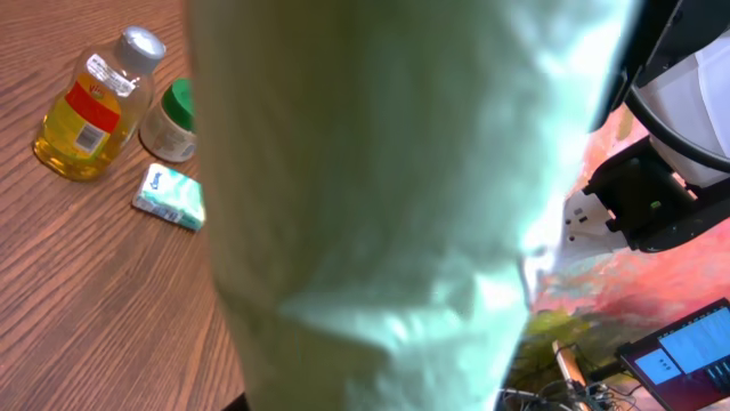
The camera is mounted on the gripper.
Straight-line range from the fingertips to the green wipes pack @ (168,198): 367 millimeters.
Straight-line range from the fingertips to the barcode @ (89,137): 348 millimeters.
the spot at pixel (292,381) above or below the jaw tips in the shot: Below.
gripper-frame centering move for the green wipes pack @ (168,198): 211 millimeters left, 93 millimeters down.
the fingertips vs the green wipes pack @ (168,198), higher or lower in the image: Lower.
